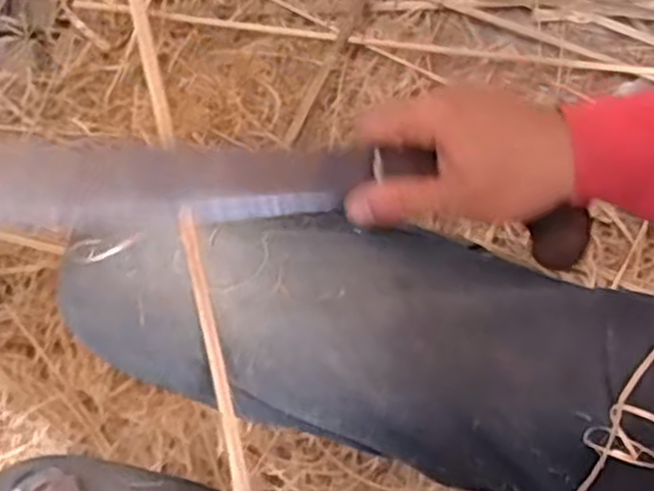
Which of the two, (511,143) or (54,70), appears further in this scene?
(54,70)

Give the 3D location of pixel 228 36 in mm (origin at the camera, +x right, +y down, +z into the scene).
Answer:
(-125, -273, 1005)

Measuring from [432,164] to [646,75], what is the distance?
2.054ft

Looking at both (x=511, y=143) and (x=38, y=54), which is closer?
(x=511, y=143)

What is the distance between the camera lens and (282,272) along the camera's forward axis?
43.1cm

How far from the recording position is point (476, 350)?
424 mm

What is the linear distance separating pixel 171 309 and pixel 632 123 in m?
0.270

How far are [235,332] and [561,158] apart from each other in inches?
7.91

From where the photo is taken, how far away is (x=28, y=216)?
433 millimetres

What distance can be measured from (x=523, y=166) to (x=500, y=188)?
0.059 feet

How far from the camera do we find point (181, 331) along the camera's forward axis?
1.420 feet

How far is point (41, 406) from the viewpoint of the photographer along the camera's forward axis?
0.854m

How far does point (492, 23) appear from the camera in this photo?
993mm

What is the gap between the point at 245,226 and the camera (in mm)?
448

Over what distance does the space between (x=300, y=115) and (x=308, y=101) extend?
2.0 centimetres

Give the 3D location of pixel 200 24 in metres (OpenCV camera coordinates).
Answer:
(-0.162, -0.293, 1.021)

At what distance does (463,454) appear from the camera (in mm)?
463

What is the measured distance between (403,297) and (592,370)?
11.8 cm

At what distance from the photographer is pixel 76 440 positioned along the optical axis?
2.842ft

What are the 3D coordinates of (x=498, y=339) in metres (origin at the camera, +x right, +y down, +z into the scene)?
(0.096, 0.051, 0.422)
